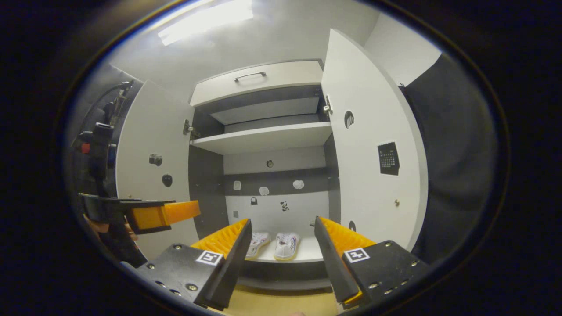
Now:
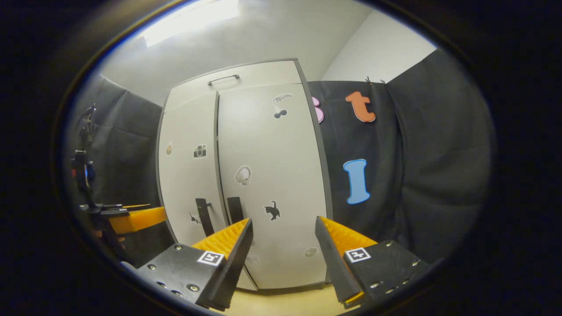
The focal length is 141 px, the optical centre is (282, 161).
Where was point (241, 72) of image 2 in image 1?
[267, 70]
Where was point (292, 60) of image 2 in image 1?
[316, 60]
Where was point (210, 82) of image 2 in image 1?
[236, 79]
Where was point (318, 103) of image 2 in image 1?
hidden
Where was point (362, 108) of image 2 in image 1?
hidden
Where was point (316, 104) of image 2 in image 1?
hidden
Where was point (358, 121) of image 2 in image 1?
hidden
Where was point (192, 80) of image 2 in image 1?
[217, 76]
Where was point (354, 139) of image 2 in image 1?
hidden
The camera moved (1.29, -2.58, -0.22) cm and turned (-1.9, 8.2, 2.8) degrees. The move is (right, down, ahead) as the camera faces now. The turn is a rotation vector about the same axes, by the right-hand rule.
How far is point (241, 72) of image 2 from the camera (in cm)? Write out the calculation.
Match in image 1: (267, 70)
Lens distortion: too large to triangulate
Depth ≈ 37.3 cm
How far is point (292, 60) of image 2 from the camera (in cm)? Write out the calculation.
Match in image 1: (316, 60)
Lens distortion: too large to triangulate
Depth ≈ 39.7 cm
